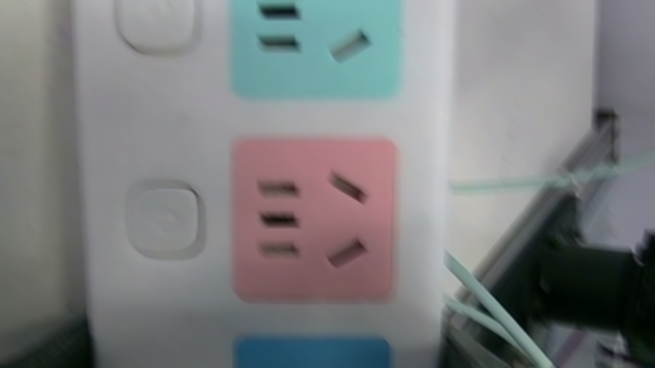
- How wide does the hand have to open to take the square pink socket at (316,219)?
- Around 0.033 meters
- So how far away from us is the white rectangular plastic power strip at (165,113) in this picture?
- Around 0.113 meters
